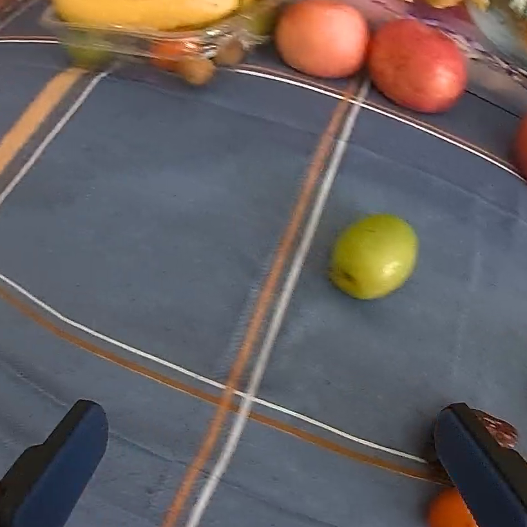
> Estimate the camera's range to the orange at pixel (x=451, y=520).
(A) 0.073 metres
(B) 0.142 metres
B
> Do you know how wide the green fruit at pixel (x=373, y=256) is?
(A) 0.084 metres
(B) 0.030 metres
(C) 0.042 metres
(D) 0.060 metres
C
